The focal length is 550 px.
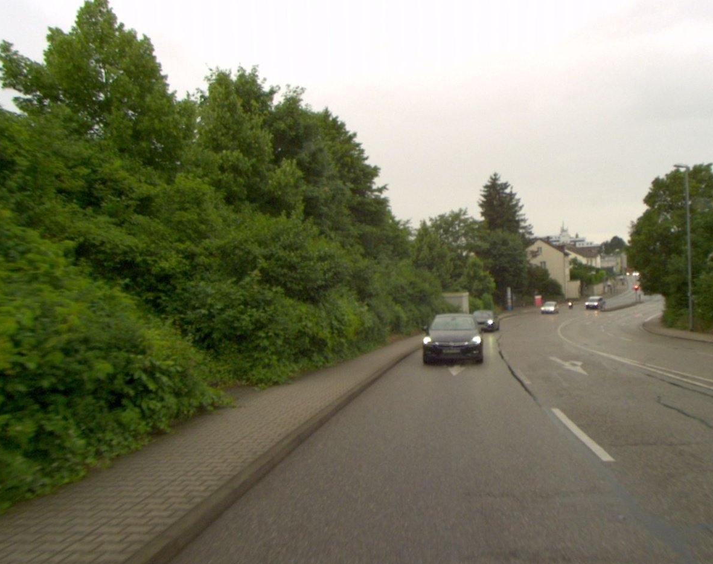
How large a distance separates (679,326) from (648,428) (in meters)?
33.5

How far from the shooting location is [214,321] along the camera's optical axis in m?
11.9

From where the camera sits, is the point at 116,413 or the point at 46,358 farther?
the point at 116,413

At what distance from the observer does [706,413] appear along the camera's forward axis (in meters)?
8.01

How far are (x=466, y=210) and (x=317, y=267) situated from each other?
65646 mm

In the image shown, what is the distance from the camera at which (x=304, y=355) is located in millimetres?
14265

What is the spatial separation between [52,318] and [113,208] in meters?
8.78

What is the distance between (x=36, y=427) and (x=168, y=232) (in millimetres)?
9073

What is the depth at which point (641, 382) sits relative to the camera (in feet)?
38.0

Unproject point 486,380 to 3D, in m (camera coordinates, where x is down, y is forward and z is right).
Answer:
(2.38, 12.85, 3.20)

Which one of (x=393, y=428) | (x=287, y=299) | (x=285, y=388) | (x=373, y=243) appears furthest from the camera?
(x=373, y=243)

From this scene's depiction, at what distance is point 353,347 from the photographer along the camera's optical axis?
1834cm

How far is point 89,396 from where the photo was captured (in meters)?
5.55

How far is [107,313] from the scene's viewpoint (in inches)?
249

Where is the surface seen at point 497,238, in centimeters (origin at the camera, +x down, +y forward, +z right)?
(-612, 7622, 2039)

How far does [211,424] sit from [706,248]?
1314 inches

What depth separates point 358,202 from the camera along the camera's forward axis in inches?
1518

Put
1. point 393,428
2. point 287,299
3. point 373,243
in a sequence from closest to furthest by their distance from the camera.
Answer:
point 393,428 < point 287,299 < point 373,243

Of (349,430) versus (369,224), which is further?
(369,224)

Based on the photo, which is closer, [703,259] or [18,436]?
[18,436]

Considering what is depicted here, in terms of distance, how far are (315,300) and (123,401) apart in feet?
28.7

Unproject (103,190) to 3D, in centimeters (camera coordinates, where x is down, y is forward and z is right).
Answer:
(-218, 1440, -598)

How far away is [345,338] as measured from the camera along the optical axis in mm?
16184
